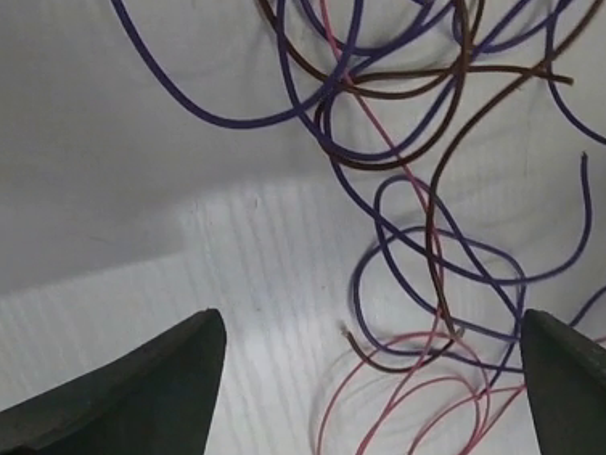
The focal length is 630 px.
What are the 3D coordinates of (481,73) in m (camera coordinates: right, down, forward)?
(0.050, -0.043, 0.174)

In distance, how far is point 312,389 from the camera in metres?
0.207

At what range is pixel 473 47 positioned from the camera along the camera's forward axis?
16.9cm

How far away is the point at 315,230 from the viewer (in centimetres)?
17.9

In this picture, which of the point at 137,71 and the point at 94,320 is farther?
the point at 94,320

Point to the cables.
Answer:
(405,97)

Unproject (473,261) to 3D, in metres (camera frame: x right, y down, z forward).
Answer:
(0.057, 0.011, 0.205)

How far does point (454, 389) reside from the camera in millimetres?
232

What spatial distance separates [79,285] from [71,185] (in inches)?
1.06

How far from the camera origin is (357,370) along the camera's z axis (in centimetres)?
21.0

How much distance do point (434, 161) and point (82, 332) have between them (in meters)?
0.107

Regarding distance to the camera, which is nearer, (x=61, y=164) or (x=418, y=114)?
(x=61, y=164)

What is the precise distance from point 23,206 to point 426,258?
114mm

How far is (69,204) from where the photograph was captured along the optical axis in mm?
154

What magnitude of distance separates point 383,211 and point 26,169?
0.092 meters

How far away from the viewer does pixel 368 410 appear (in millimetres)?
222

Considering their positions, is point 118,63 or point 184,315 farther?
point 184,315

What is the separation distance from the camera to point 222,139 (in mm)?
158
